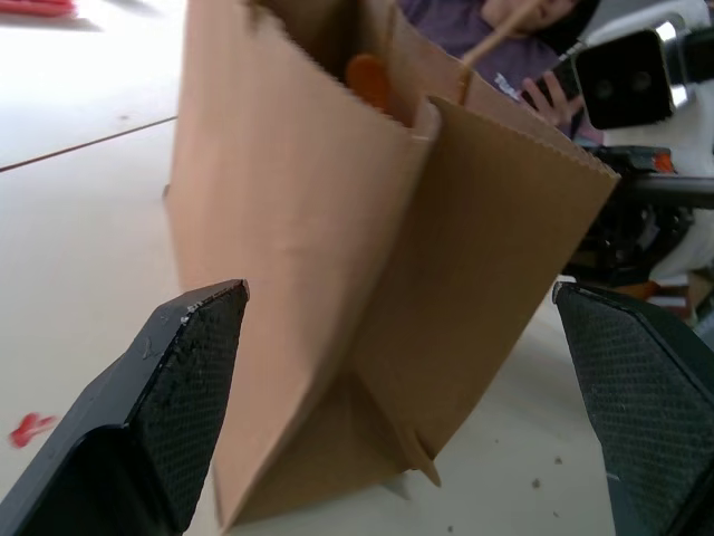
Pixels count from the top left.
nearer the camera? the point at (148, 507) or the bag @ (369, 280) point at (148, 507)
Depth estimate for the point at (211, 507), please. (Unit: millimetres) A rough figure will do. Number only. 151
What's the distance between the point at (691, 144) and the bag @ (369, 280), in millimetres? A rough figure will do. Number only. 190
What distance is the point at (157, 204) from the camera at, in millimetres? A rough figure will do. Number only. 279
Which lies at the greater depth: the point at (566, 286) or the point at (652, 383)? point at (566, 286)
